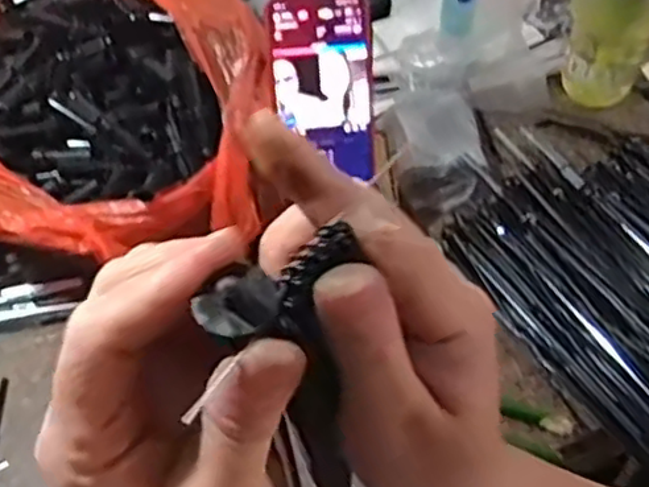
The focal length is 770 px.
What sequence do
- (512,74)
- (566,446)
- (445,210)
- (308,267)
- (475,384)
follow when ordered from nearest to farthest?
(308,267) → (475,384) → (566,446) → (445,210) → (512,74)

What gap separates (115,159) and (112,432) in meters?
0.42

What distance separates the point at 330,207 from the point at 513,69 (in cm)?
65.7

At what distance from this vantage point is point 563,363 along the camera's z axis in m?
0.58

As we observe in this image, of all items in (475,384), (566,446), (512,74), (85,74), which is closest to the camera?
(475,384)

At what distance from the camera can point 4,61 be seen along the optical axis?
0.59 metres

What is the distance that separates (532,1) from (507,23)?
3.48 inches

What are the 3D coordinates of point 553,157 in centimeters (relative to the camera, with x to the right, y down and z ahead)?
(20.1, -7.5, 68.2)

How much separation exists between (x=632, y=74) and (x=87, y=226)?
58.3 cm

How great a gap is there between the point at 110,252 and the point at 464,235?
0.953 feet

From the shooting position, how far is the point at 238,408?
0.18 m

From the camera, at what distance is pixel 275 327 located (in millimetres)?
179

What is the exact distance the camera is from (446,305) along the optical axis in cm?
20.4

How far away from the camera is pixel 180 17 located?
1.936ft

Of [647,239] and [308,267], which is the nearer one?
[308,267]

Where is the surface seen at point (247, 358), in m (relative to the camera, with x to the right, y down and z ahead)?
(-0.018, 0.026, 0.176)

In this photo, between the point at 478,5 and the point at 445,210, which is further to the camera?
the point at 478,5

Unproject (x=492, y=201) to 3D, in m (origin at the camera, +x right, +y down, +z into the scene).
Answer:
(0.146, -0.036, 0.672)

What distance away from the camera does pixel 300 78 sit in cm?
59.4

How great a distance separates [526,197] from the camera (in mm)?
673

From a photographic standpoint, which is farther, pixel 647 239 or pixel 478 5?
pixel 478 5

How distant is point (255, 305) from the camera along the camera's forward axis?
18.0cm

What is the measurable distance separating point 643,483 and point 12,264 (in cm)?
53.5
